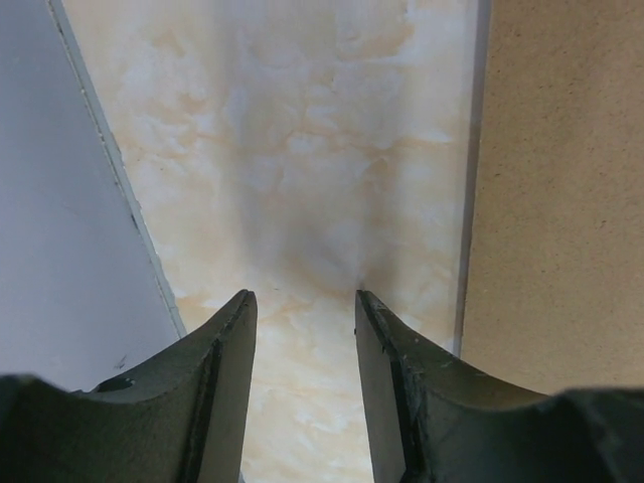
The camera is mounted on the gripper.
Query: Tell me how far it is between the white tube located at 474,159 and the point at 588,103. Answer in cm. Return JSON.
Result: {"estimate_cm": null}
Query: board visible? Return JSON.
Result: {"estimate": true}
